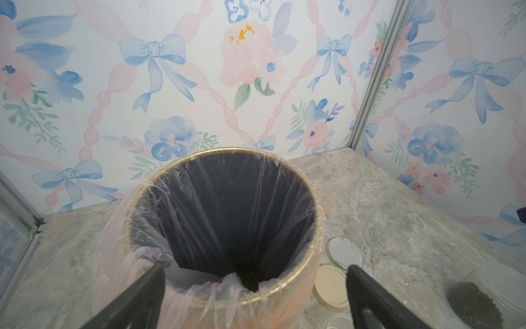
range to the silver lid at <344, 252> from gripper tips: 0.435 meters
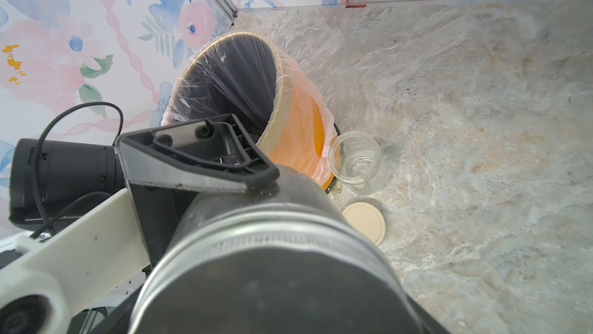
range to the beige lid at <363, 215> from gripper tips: 0.399 meters
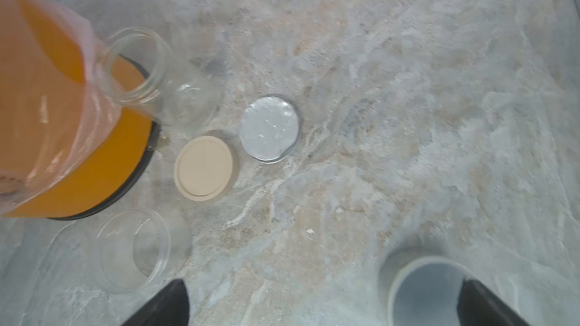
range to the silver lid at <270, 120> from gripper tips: 0.307 meters
